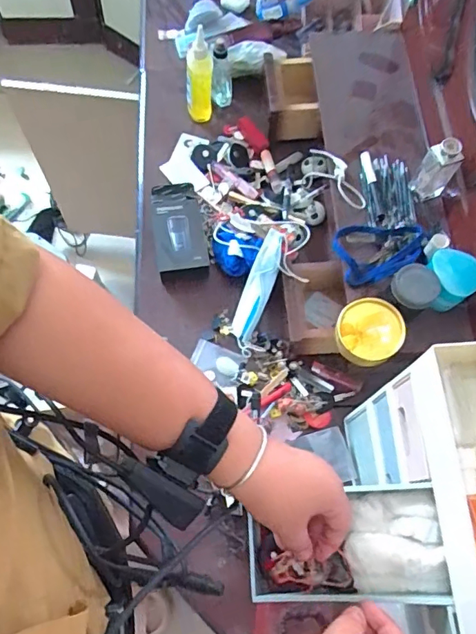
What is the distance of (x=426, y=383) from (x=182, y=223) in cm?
46.1

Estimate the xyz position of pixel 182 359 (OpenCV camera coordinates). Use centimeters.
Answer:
(-4.6, 3.4, 38.9)

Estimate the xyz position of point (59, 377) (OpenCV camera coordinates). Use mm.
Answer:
(-130, 44, 342)

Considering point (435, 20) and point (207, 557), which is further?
point (435, 20)

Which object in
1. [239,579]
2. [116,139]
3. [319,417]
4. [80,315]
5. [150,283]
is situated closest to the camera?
[80,315]

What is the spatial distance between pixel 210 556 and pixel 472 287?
1.607ft

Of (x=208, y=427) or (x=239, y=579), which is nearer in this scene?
(x=208, y=427)

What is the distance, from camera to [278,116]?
858mm

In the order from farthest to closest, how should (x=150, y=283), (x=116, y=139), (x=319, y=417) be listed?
(x=116, y=139) → (x=150, y=283) → (x=319, y=417)

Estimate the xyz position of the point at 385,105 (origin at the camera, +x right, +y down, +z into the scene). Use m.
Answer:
(0.238, -0.343, 0.830)

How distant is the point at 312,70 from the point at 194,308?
1.532ft

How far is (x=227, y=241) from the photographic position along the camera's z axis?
31.05 inches

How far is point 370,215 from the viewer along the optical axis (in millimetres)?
737

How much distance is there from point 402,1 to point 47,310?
95.7 cm

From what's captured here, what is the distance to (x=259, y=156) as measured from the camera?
89.0 centimetres

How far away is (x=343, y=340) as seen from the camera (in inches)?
25.22

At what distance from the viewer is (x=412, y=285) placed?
63.6 cm

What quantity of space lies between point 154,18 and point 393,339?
33.29 inches

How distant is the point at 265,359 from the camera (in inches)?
29.34

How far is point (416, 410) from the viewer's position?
19.57 inches

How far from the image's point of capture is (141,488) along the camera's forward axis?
365mm

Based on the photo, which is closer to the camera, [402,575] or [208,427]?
[208,427]

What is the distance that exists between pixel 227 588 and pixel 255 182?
0.64 metres
